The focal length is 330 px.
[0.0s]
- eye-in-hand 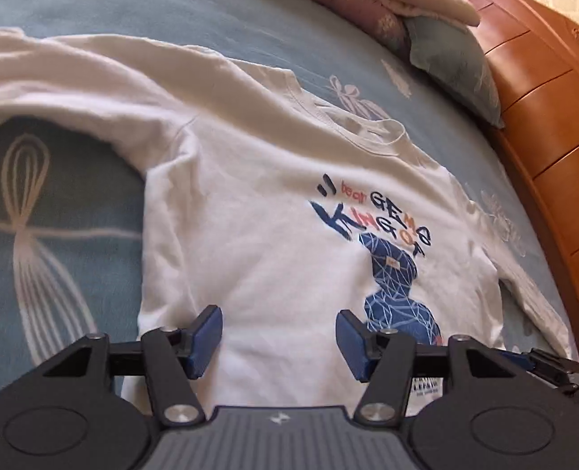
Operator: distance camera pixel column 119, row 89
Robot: 0.186m
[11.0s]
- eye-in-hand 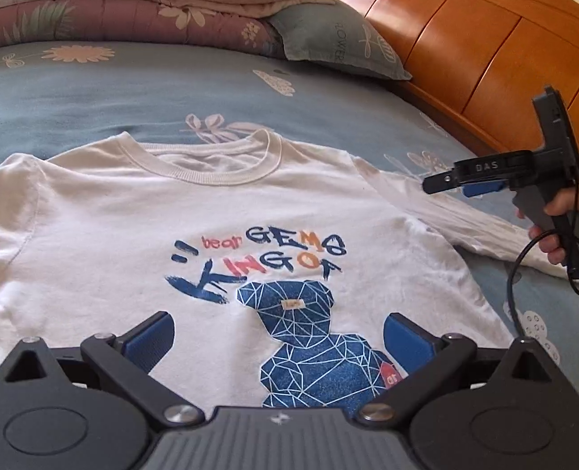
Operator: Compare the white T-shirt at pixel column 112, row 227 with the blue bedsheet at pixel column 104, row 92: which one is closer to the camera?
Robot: the white T-shirt
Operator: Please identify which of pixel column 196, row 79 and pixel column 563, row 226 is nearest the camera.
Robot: pixel column 563, row 226
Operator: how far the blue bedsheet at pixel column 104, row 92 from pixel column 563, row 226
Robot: 0.557m
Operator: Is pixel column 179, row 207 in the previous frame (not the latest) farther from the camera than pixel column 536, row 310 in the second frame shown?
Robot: no
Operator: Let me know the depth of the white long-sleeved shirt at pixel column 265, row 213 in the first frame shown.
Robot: 0.214m
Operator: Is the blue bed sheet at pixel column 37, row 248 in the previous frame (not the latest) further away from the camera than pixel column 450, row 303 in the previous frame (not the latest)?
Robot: no
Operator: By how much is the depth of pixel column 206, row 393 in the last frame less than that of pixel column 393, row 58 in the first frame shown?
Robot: 0.586m
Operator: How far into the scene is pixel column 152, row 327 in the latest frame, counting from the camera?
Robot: 0.117m
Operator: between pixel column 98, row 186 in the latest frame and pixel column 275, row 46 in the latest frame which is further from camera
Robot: pixel column 275, row 46 in the latest frame
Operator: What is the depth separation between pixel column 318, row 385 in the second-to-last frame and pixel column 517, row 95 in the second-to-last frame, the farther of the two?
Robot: 0.698m
